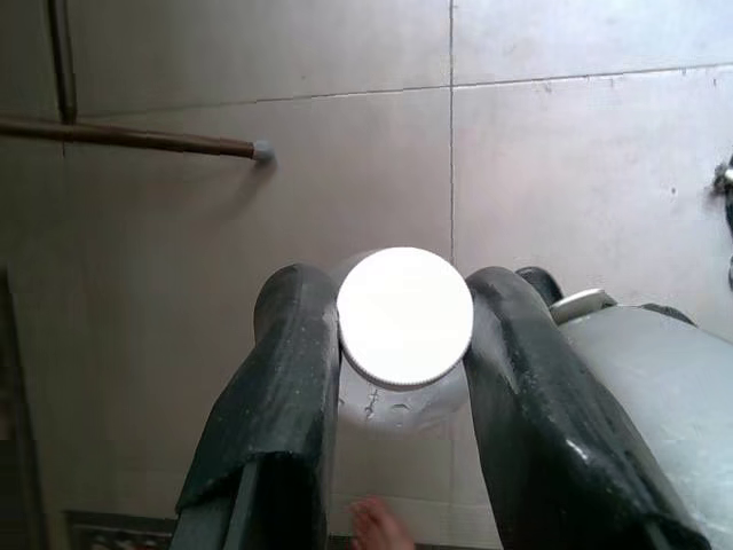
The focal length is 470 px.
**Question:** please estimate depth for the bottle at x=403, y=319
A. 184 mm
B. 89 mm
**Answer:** B.

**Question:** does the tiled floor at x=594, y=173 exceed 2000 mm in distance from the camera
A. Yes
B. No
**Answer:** B.

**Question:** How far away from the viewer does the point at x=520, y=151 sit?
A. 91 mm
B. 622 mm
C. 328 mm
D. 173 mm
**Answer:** B.

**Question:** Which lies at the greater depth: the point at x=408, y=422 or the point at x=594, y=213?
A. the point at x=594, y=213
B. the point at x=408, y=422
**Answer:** A.

